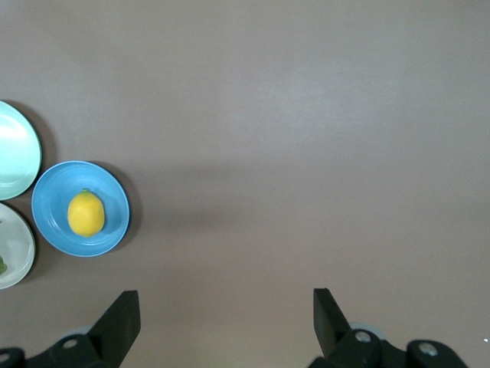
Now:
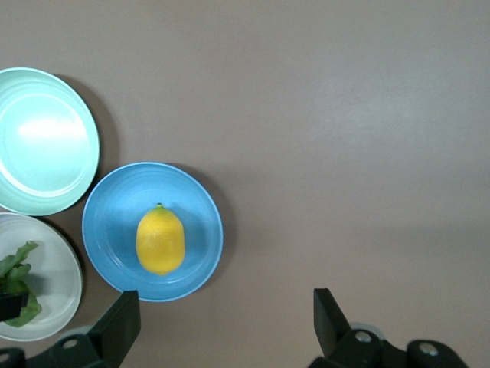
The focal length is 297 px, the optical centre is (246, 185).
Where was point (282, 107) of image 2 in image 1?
[167, 121]
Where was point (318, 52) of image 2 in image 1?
[189, 83]
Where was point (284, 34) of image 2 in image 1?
[165, 71]
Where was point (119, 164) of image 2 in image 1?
[56, 162]
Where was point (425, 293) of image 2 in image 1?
[273, 245]
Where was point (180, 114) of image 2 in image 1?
[97, 127]
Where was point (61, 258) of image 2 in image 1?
[19, 230]
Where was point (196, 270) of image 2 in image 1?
[114, 234]
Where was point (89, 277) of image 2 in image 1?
[40, 243]
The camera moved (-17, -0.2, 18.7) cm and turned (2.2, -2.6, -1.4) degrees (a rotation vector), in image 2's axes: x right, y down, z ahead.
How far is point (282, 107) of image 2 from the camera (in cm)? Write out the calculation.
Same point in image 1: (167, 121)
Lens distortion: small
With the camera's turn undone = (167, 121) rotated by (-2.2, 2.6, 1.4) degrees = (183, 132)
Parallax in x = 183 - 282 = -99 px
Pixels from centre = 183 - 246 = -63 px
Depth = (focal length · move right - pixels from centre · move ahead) / parallax = (297 · (-17) - (-63) · 18.7) / (-99) = (-5049 - (-1178.1)) / (-99) = -3870.9 / (-99) = 39.1 cm
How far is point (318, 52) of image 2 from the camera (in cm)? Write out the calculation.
Same point in image 1: (189, 83)
Lens distortion: small
With the camera's turn undone = (189, 83) rotated by (-2.2, 2.6, 1.4) degrees = (206, 95)
Parallax in x = 206 - 318 = -112 px
Pixels from centre = 206 - 246 = -40 px
Depth = (focal length · move right - pixels from centre · move ahead) / parallax = (297 · (-17) - (-40) · 18.7) / (-112) = (-5049 - (-748)) / (-112) = -4301 / (-112) = 38.4 cm
